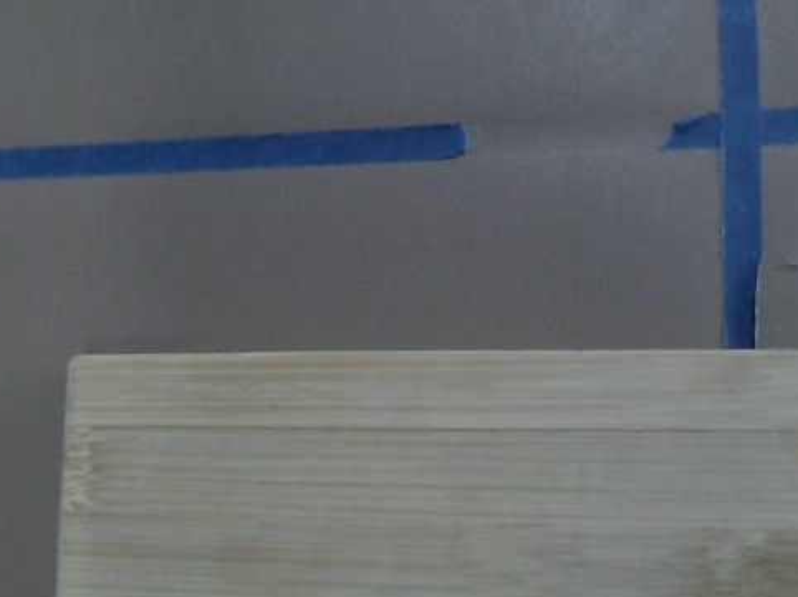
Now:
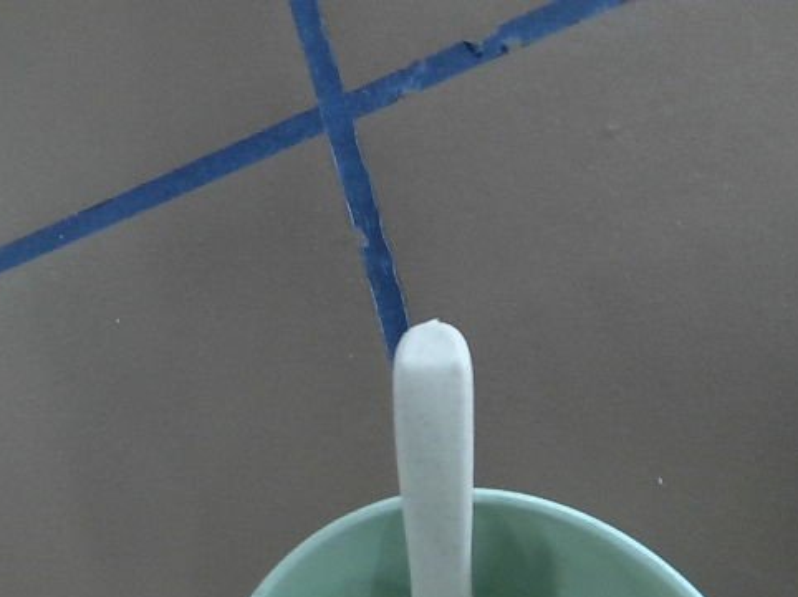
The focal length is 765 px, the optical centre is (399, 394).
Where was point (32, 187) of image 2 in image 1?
out of view
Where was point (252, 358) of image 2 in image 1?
out of view
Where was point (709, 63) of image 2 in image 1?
out of view
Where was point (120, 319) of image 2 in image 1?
out of view
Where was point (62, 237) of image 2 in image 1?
out of view
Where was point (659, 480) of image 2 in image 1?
out of view
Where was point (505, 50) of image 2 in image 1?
out of view
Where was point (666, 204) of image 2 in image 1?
out of view
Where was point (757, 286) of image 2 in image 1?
out of view
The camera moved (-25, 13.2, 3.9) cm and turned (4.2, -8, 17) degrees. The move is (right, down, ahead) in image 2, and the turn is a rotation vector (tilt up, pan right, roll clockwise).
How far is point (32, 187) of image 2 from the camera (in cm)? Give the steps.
In image 1: out of view, so can't triangulate
Estimated depth ≈ 29.0 cm
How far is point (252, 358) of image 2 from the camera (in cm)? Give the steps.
In image 1: out of view, so can't triangulate
Estimated depth ≈ 25.8 cm
